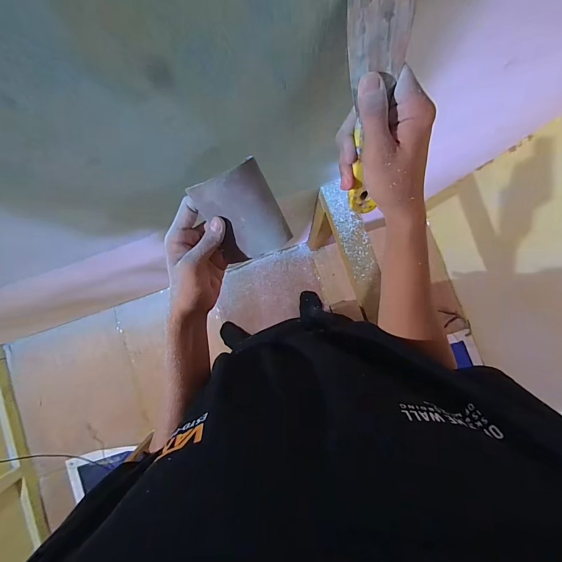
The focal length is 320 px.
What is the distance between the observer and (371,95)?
0.260 meters

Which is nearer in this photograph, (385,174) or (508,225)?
(385,174)

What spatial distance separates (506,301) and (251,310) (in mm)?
1094

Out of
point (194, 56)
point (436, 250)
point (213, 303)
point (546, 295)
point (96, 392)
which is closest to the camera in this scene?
point (194, 56)

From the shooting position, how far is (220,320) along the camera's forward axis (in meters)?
1.626

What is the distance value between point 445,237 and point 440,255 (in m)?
0.095

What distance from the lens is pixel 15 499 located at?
1.533 metres

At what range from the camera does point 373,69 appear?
0.255 metres

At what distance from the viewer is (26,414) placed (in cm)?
163.9

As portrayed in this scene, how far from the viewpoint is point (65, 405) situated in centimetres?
171.5

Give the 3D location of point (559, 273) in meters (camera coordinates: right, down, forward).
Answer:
(0.829, -0.021, 0.957)

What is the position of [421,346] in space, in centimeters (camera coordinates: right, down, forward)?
(18.1, 8.4, 41.5)

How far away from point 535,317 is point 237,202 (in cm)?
124.4

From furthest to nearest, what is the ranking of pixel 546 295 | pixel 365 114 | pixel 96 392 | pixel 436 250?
pixel 96 392 > pixel 436 250 > pixel 546 295 > pixel 365 114

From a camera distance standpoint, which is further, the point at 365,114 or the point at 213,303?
the point at 213,303

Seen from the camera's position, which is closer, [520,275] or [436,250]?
[520,275]

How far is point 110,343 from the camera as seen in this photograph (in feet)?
5.658

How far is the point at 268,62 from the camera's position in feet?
0.884

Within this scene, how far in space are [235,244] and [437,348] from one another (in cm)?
28.4

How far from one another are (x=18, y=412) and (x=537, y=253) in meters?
2.367

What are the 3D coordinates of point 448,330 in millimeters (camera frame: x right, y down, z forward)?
(820, 241, 1577)

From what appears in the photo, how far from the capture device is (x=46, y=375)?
1646mm

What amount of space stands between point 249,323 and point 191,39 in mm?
1457
